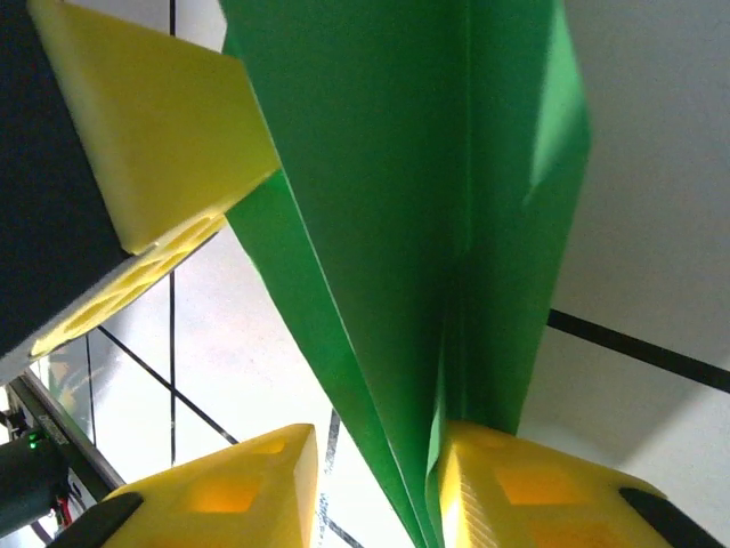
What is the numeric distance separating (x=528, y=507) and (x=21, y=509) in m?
0.387

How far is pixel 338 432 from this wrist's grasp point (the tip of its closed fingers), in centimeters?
5.7

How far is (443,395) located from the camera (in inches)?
3.86

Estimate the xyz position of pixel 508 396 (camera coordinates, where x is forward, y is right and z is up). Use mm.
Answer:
(97, 31, -25)

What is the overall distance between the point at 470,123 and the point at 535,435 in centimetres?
7.1

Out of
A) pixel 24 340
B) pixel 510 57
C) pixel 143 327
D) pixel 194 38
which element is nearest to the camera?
pixel 24 340

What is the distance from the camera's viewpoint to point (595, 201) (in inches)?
3.43

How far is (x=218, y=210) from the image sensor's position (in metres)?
0.077

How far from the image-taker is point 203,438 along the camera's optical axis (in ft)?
0.672

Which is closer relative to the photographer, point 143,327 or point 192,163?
point 192,163

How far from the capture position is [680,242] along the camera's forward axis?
3.14 inches

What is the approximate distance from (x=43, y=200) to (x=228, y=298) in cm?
11.3

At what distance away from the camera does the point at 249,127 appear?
0.255 ft

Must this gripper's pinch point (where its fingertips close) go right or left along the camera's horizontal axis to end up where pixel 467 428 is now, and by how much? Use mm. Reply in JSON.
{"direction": "right", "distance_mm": 17}

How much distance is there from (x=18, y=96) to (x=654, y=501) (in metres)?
0.099

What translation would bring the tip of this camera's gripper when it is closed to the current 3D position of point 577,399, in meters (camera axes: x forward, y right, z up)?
(0.003, 0.044, 0.009)

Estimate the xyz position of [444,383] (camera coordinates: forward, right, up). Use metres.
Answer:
(0.100, 0.018, -0.023)

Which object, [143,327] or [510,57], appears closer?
[510,57]

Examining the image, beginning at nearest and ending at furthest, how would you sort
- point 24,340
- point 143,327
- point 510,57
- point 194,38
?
1. point 24,340
2. point 510,57
3. point 194,38
4. point 143,327

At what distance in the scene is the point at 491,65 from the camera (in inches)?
3.36

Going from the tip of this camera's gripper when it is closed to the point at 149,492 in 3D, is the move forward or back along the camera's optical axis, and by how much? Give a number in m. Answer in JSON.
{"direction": "back", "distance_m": 0.028}

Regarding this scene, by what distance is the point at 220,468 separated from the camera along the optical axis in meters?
0.072

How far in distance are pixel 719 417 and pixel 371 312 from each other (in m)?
0.066

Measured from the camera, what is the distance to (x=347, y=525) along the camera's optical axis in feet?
0.500

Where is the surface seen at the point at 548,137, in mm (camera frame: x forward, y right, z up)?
(83, 34, 26)

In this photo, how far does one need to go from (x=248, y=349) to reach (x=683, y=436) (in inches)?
5.31

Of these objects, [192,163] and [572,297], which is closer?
[192,163]
